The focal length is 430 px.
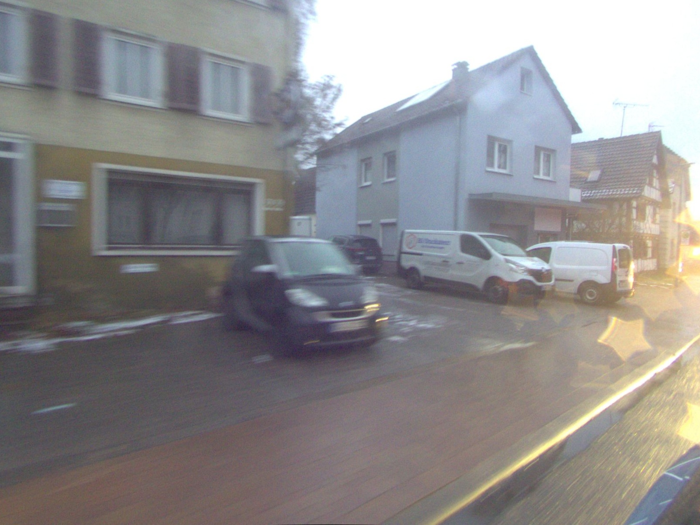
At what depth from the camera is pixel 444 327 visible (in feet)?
26.1

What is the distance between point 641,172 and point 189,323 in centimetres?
2803

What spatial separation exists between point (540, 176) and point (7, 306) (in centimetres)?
1797

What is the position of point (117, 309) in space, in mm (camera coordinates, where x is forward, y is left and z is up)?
(7651, 4193, -825)

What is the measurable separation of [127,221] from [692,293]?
20821mm

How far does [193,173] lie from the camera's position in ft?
28.0

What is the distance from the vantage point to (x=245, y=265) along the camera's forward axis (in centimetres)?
654

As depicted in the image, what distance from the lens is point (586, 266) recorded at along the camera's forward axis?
514 inches

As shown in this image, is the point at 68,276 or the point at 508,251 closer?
the point at 68,276

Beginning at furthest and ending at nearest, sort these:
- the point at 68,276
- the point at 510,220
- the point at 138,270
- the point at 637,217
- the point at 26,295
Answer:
the point at 637,217, the point at 510,220, the point at 138,270, the point at 68,276, the point at 26,295

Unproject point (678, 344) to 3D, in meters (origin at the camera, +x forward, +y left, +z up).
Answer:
(7.62, -5.53, -1.34)

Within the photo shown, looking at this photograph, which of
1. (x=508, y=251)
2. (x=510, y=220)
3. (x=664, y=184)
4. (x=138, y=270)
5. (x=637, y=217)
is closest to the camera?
(x=138, y=270)

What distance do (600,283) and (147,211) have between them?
39.6 feet

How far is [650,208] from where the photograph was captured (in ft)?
91.8

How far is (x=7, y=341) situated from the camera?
526 centimetres

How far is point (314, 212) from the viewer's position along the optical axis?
25570 millimetres

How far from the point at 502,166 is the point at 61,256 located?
14.9 metres

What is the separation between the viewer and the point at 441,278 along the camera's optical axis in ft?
44.5

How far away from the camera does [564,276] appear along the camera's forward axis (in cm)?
1349

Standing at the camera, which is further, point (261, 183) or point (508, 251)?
point (508, 251)

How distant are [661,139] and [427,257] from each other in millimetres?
23434

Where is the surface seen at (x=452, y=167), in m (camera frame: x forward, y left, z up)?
(16.23, -3.77, 3.39)
